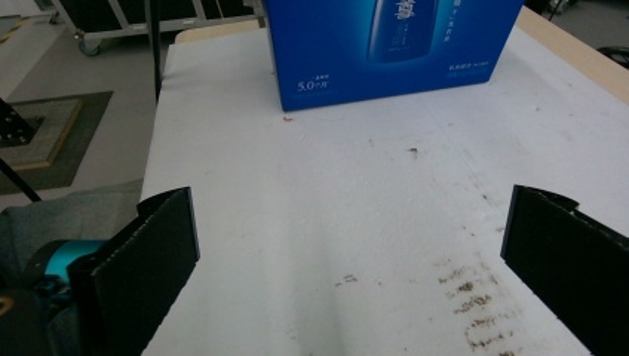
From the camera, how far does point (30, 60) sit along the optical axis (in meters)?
1.781

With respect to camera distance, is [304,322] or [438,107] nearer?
[304,322]

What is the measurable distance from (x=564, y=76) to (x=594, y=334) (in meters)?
0.426

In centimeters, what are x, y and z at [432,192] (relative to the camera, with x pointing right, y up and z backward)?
(10.2, -1.3, -27.9)

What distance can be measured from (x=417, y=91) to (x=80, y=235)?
41.1cm

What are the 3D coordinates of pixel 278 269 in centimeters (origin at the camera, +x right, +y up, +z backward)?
(-2.7, -6.8, -24.0)

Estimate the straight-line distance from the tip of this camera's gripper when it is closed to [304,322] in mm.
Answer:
137

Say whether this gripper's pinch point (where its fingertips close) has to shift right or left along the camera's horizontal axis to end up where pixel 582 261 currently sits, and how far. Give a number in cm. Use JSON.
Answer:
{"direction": "right", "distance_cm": 4.9}

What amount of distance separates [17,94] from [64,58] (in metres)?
0.342

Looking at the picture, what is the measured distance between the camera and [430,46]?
32.7cm

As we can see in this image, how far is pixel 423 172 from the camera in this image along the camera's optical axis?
29.4 cm

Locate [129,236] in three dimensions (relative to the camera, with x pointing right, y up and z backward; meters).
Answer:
(-0.039, -0.013, -0.068)

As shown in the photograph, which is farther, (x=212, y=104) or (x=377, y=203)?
(x=212, y=104)

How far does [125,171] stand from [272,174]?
43.27 inches

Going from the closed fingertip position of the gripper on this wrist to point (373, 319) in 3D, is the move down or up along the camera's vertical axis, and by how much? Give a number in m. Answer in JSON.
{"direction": "down", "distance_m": 0.088}

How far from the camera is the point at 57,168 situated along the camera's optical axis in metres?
1.212

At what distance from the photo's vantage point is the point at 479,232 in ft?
0.825

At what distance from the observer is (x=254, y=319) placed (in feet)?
0.713

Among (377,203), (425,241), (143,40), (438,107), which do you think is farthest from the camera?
(143,40)

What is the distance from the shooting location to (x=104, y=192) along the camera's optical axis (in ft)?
1.296

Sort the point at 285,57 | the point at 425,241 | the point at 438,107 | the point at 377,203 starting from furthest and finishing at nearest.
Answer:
the point at 438,107 > the point at 285,57 > the point at 377,203 > the point at 425,241

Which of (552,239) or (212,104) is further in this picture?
(212,104)

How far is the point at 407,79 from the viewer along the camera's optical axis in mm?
352

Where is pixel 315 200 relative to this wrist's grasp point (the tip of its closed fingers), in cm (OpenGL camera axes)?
(-0.8, -1.4, -16.7)

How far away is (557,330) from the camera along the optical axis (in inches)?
8.00

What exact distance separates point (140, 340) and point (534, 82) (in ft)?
1.487

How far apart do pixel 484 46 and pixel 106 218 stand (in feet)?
1.515
